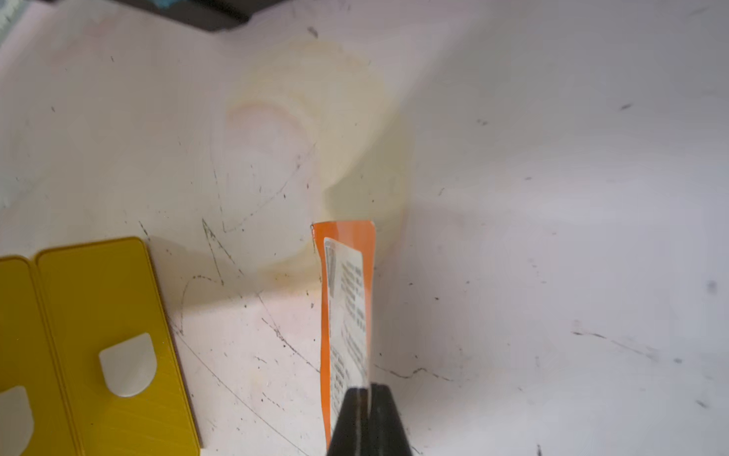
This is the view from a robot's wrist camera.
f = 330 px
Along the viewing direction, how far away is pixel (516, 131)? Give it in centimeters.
Depth: 15.3 centimeters.

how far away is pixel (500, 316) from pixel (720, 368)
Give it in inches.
The distance is about 3.2 inches.

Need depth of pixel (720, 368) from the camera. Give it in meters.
It's 0.132 meters away.

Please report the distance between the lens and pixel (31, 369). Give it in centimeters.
Its depth is about 21.2 centimeters.

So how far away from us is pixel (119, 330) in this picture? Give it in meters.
Depth: 0.258 meters.

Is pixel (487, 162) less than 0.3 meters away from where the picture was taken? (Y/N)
Y

